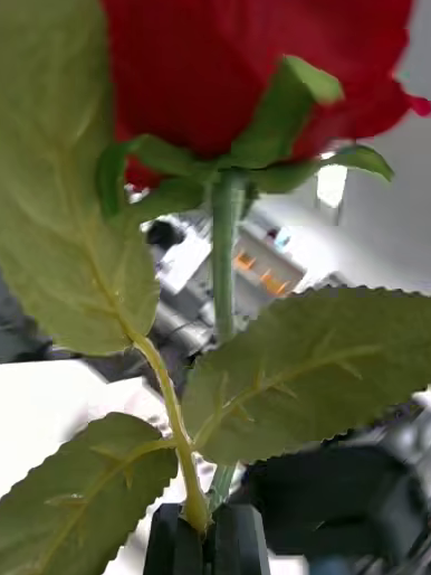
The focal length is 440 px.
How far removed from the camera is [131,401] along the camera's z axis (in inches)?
35.31

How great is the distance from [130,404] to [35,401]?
0.188 m

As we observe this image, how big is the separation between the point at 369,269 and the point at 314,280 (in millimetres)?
720

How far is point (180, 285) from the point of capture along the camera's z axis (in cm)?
316.1

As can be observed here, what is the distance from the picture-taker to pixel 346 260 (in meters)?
5.850

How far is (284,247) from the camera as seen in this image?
6020 mm

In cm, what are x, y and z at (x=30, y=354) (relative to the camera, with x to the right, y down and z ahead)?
(-102.3, 36.9, 239.9)

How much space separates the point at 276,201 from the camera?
617.1 centimetres

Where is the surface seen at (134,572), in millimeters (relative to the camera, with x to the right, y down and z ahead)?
(-110, 388, 581)

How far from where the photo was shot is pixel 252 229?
6.158 m

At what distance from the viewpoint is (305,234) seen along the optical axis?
6.014 m

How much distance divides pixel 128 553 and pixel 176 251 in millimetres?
2641

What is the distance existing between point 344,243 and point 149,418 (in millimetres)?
5387

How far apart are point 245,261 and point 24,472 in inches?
219.38

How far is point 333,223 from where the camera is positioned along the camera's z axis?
5950 millimetres

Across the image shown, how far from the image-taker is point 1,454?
0.613 m

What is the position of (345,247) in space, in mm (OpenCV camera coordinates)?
(1733, -528, 5871)
